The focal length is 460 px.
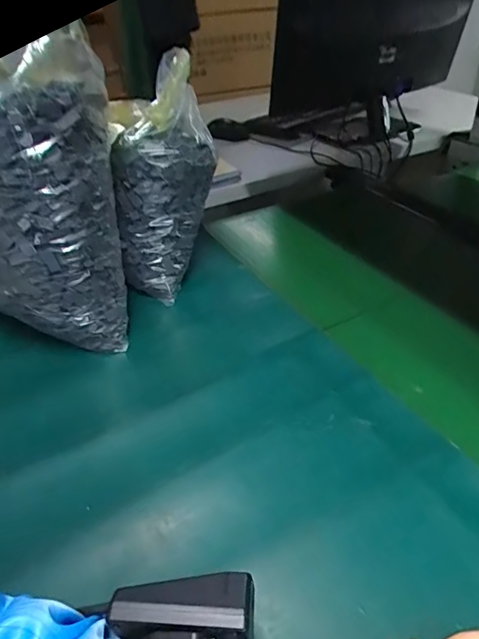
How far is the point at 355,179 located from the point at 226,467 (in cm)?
67.0

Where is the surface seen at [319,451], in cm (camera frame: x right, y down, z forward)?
(6.3, 10.5, 36.3)

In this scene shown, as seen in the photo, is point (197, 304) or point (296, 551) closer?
point (296, 551)

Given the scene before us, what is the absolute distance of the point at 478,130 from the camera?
0.962m

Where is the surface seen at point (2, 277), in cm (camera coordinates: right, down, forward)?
(-21.9, -3.9, 42.1)

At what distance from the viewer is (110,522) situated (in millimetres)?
329

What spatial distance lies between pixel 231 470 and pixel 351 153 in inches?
31.57

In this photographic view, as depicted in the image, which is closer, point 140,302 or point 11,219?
point 11,219

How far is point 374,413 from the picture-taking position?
0.381 m

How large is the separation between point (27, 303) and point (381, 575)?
1.202 feet

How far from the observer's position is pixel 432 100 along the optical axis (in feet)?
3.613

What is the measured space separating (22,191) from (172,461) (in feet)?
0.829

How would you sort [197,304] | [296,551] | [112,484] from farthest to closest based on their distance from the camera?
[197,304] → [112,484] → [296,551]

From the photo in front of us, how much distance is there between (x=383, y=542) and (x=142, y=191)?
1.289 ft

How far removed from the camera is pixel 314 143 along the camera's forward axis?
0.950m

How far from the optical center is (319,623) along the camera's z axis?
0.894ft

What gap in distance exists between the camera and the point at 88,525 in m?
0.327

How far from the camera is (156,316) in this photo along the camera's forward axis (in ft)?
1.661

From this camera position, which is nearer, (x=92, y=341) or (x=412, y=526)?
(x=412, y=526)

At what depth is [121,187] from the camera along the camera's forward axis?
480 mm

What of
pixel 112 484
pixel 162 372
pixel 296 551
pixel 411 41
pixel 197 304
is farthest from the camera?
pixel 411 41

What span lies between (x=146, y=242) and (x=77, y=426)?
215mm

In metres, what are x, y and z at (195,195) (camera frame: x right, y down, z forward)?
(-0.050, -0.141, 0.520)
